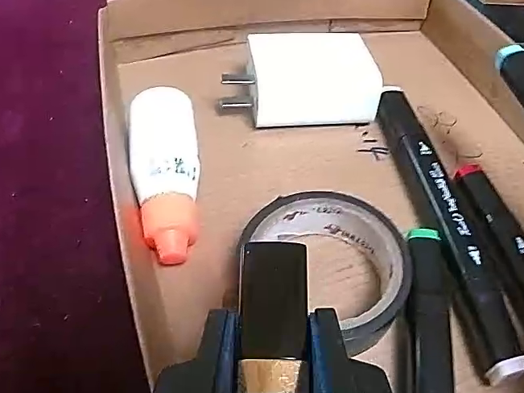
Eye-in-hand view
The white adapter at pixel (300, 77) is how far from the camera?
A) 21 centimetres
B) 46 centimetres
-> A
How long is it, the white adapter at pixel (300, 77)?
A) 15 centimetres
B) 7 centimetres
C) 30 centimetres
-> B
